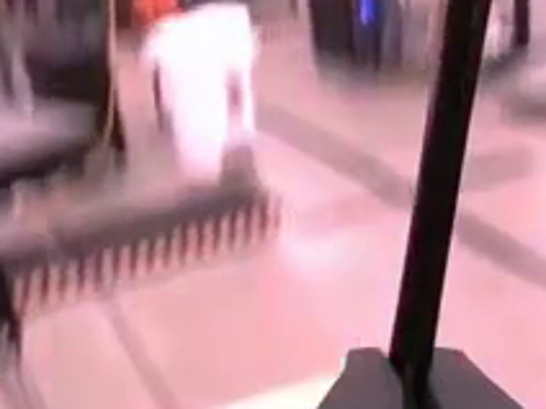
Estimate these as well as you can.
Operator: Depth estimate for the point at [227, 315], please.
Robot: roughly 8.5 feet
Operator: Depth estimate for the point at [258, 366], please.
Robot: roughly 7.6 feet
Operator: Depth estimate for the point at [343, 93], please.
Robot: roughly 15.6 feet
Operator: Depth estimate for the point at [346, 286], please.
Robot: roughly 8.8 feet
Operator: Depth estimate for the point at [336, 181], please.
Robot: roughly 11.6 feet
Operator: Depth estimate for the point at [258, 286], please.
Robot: roughly 9.0 feet
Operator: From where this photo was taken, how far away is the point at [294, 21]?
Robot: roughly 17.6 feet
